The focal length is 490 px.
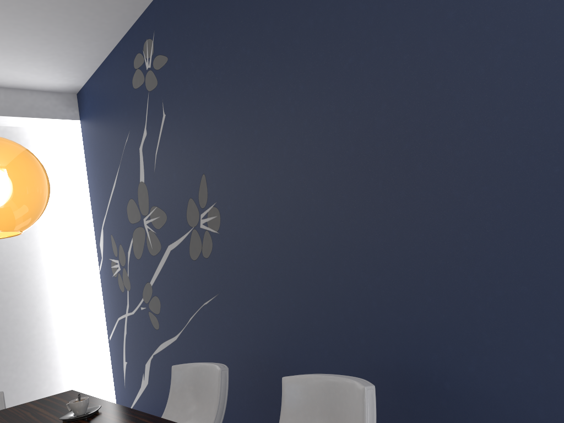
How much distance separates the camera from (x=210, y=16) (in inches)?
127

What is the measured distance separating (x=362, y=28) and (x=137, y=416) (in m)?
1.96

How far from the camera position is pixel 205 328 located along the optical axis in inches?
139

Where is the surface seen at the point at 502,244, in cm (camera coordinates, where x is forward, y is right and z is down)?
(182, 82, 12)

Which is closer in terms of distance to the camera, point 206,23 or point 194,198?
point 206,23

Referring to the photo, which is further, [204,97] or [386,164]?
[204,97]

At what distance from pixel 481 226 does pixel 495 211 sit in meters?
0.08

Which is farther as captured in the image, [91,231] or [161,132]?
[91,231]

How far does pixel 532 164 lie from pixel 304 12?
4.69 feet

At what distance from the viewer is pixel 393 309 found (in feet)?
7.29

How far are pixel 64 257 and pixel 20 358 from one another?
3.52 feet

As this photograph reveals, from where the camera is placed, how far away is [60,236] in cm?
527

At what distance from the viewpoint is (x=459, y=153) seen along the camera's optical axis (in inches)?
75.9

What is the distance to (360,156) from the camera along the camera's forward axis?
7.59ft

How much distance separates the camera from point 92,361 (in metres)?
5.24

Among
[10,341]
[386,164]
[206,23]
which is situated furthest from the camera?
[10,341]

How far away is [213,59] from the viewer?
10.6 feet

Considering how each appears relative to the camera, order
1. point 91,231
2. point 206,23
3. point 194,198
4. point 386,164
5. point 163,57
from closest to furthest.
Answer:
point 386,164 → point 206,23 → point 194,198 → point 163,57 → point 91,231

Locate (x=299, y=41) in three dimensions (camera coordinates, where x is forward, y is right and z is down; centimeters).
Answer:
(259, 9, -90)

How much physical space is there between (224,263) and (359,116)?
147 centimetres

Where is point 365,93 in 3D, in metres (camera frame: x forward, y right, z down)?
(2.27, 0.39, -0.55)

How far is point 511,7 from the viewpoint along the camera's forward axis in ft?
5.70

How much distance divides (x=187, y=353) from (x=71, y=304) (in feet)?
6.89
